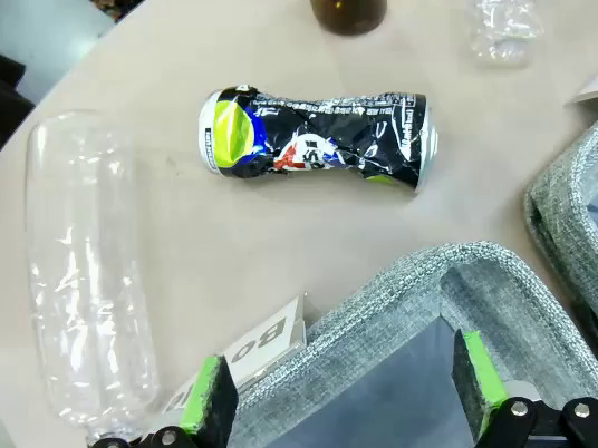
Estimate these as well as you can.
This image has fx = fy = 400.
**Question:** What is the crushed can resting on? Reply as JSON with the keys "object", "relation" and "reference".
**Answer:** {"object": "crushed can", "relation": "on", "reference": "beige table"}

**Question:** Which has the lower depth value, the black can located at x=315, y=138 or the surface at x=223, y=274? Answer in JSON.
**Answer:** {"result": "black can located at x=315, y=138"}

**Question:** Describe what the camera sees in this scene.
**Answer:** A crushed, mostly black can and a clear plastic bottle lie on a beige surface, with part of a brown object and a clear crumpled item near the top edge. A grey fabric bin sits at the bottom with a white label beside it that has black lettering, and part of another grey bin shows at the right. Black and bright green gripper fingers are visible along the bottom edge.

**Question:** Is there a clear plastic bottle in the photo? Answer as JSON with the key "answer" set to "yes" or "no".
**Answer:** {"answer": "yes"}

